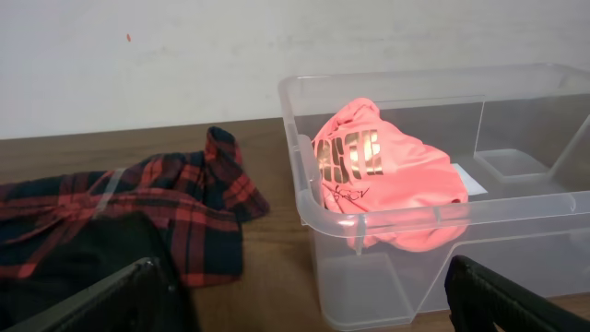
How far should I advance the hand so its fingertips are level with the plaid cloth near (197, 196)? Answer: 21.7 centimeters.
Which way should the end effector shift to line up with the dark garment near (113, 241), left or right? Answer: Left.
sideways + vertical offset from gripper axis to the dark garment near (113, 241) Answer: 15.5 centimeters left, 9.5 centimeters down.
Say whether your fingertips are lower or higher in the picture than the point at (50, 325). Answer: Higher.
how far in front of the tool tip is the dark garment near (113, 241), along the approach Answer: 12.7 centimeters.
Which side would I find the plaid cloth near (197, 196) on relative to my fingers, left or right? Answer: Left.
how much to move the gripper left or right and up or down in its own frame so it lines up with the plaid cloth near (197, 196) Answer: 11.2 centimeters left, 10.7 centimeters down.
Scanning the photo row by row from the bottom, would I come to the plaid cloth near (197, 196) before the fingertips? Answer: No.
